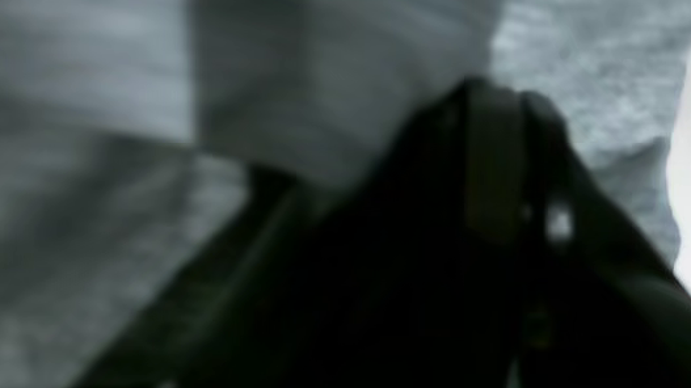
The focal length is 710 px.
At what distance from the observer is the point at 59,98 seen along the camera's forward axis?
11.1 centimetres

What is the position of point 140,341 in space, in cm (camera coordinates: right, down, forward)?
(-3.1, 2.3, 11.9)

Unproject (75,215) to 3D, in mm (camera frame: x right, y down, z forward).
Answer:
(-39, 3, 115)

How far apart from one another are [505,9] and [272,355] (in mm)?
71

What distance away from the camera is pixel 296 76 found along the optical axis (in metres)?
0.114

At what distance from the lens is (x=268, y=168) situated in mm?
115

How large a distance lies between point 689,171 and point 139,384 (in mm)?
103

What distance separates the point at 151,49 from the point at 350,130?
3.1 cm

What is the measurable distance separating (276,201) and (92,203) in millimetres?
27

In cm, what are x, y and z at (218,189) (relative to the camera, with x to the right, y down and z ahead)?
(-1.9, -0.1, 11.5)

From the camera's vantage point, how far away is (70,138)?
0.368 ft

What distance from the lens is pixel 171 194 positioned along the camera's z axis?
0.116 m

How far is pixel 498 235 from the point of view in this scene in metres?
0.094

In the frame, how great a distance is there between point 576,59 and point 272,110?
5.2 centimetres

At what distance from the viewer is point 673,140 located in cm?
12.6

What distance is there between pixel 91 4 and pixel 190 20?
0.043ft

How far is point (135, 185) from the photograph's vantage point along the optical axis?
11.5 centimetres

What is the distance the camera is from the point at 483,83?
0.114m
